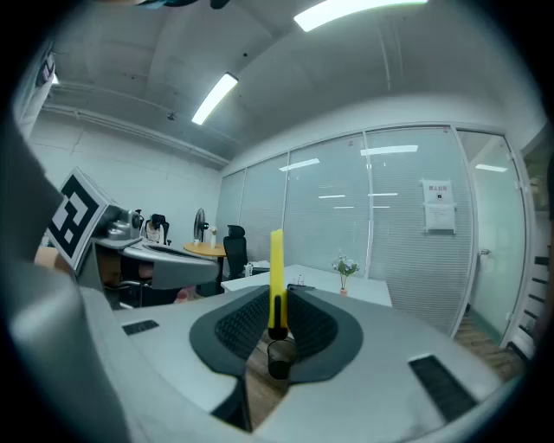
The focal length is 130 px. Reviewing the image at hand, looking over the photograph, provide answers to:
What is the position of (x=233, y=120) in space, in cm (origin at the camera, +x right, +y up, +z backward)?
(-104.0, 235.2, -260.2)

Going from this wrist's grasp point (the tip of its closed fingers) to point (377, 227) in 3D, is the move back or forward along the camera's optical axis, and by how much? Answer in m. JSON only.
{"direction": "forward", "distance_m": 0.980}

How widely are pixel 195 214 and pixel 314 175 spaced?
9.768 ft

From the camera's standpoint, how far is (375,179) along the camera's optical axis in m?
1.135

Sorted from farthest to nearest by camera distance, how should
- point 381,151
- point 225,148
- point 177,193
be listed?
point 225,148 → point 177,193 → point 381,151

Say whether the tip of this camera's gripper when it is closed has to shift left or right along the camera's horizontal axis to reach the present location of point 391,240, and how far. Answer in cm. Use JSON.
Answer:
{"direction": "right", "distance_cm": 108.6}

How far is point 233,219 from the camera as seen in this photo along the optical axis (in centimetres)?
273.5

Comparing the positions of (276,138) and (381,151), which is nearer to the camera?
(381,151)

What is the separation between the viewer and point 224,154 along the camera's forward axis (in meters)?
3.381

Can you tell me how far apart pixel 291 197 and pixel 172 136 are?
3284 millimetres

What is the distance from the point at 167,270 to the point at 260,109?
3.294 m

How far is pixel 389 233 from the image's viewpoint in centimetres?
100.4

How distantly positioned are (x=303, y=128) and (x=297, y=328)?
2365 millimetres

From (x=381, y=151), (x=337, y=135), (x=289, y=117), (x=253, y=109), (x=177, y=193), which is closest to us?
(x=381, y=151)

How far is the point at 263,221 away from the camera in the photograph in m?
2.117

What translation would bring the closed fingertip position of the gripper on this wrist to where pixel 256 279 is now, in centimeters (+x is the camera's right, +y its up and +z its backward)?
(-15.5, -42.9, -87.9)

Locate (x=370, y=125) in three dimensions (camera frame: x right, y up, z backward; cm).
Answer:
(112.5, 112.6, -117.5)

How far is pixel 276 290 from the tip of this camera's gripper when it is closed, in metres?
0.014

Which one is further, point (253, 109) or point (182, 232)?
point (182, 232)

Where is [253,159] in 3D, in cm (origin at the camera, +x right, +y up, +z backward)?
(-49.6, 124.8, -257.8)

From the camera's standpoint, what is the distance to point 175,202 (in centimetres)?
270.5

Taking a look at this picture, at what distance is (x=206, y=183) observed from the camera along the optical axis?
3.253 meters

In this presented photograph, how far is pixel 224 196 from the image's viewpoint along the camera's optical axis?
3164mm

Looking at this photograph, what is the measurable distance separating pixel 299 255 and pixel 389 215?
110.4 centimetres

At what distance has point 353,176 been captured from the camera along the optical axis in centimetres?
128.8

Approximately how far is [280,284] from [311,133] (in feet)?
7.079

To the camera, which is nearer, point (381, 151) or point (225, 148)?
point (381, 151)
